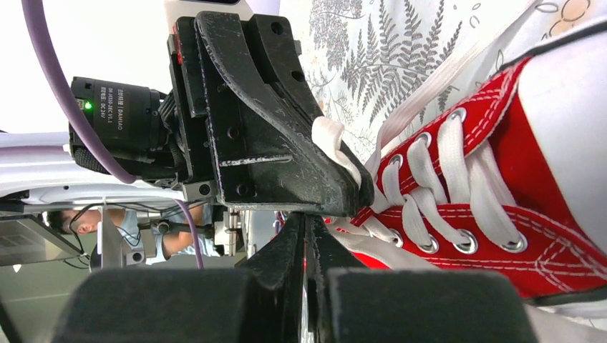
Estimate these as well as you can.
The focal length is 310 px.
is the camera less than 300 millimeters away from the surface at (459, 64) yes
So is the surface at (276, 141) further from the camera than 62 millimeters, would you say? yes
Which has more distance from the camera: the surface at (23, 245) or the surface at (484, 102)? the surface at (23, 245)
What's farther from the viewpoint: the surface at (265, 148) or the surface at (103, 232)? the surface at (103, 232)
